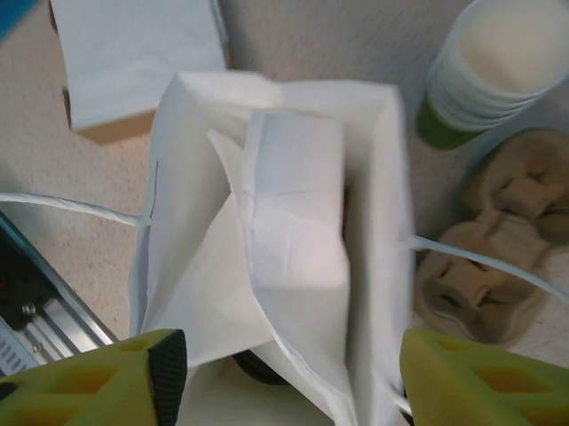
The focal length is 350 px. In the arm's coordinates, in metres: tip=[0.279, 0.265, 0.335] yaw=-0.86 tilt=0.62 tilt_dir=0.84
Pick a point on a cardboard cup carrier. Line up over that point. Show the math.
Cardboard cup carrier: pixel (484, 269)
Spot straight below the gripper: (307, 306)
Gap right in the picture ≈ 0.172 m
Gap up in the picture ≈ 0.019 m
Picture right, in the arm's axes = (cos(yaw), sin(yaw)) = (cos(-0.86), sin(-0.86)) = (0.652, -0.758)
Picture up, in the arm's axes = (-sin(yaw), cos(yaw)) = (0.758, 0.652)
Move = gap right × picture right + gap up × picture up = 0.172 × (0.652, -0.758) + 0.019 × (0.758, 0.652) = (0.127, -0.118) m
Goal = tip + move = (0.279, 0.265) + (0.127, -0.118) = (0.406, 0.147) m
Length of the move = √(0.127² + (-0.118)²) = 0.173 m
Lined up to begin with (within 0.02 m)? 0.173 ≥ 0.02, so no
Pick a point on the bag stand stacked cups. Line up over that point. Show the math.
Bag stand stacked cups: pixel (498, 61)
Spot straight below the gripper: (307, 306)
Gap right in the picture ≈ 0.164 m
Gap up in the picture ≈ 0.195 m
Picture right, in the arm's axes = (cos(yaw), sin(yaw)) = (cos(-0.86), sin(-0.86)) = (0.652, -0.758)
Picture up, in the arm's axes = (-sin(yaw), cos(yaw)) = (0.758, 0.652)
Move = gap right × picture right + gap up × picture up = 0.164 × (0.652, -0.758) + 0.195 × (0.758, 0.652) = (0.255, 0.003) m
Goal = tip + move = (0.279, 0.265) + (0.255, 0.003) = (0.534, 0.268) m
Length of the move = √(0.255² + 0.003²) = 0.255 m
Lined up to begin with (within 0.02 m)? 0.255 ≥ 0.02, so no
